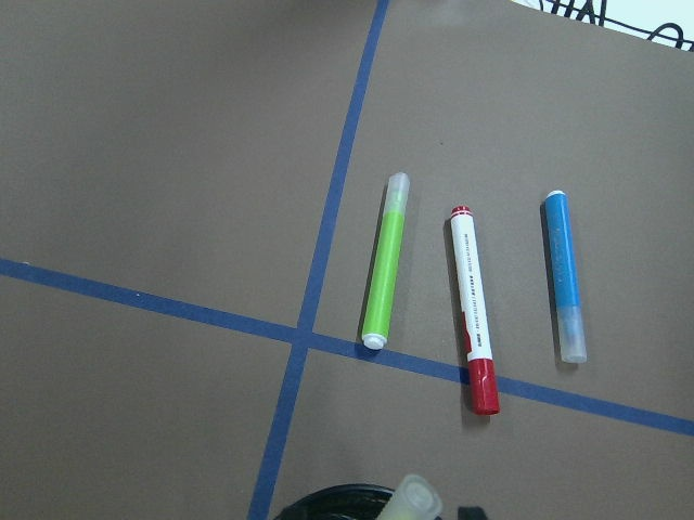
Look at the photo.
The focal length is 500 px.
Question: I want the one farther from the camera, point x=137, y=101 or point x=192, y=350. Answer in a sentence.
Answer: It would be point x=137, y=101.

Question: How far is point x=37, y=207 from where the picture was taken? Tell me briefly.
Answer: Somewhere near 322 millimeters.

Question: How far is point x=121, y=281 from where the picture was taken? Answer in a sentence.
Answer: I'd say 306 millimeters.

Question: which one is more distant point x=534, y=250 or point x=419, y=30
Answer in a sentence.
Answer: Point x=419, y=30 is further away.

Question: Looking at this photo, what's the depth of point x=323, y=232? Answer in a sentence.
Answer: It's 345 millimeters away.

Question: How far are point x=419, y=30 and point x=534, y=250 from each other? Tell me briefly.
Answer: Looks like 239 millimeters.

